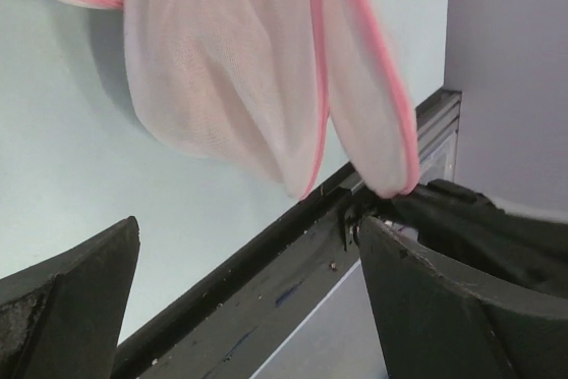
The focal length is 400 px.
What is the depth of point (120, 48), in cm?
25.5
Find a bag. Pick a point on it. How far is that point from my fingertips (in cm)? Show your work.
Where the fingertips would meet: pixel (246, 229), depth ~ 14.9 cm
Bag: pixel (253, 42), depth ~ 20.2 cm
Ahead = object depth - fingertip depth = 20.2 - 14.9 = 5.3 cm
Right of the fingertips ~ 0.3 cm
Down from the fingertips ~ -8.9 cm
Straight-line distance = sqrt(ahead**2 + right**2 + down**2) = sqrt(5.3**2 + 0.3**2 + (-8.9)**2) = 10.4 cm
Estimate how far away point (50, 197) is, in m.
0.25
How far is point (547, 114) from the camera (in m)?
0.65
